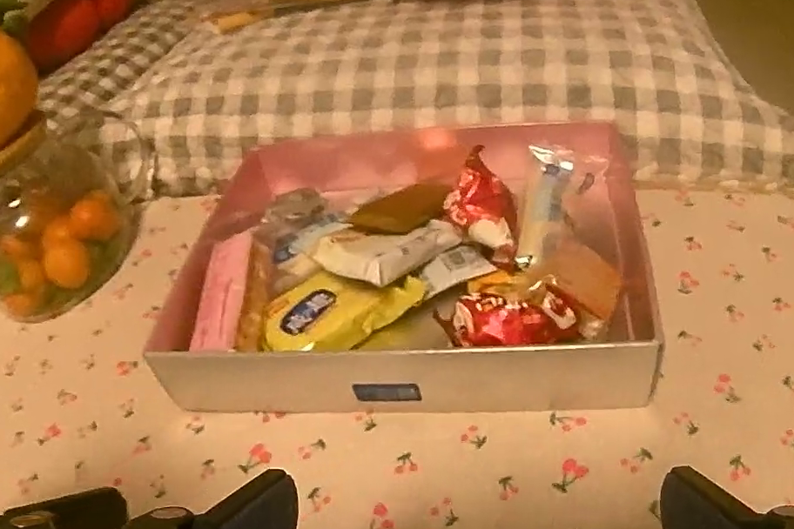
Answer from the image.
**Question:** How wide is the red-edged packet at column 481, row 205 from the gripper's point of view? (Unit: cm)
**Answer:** 3.4

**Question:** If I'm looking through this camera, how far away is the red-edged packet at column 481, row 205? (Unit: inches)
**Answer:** 13.7

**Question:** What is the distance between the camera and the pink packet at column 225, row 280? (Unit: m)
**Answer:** 0.331

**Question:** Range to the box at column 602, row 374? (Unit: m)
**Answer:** 0.286

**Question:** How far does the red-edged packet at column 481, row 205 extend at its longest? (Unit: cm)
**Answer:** 5.5

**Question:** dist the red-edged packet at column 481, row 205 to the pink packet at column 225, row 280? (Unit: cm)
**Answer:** 14.5

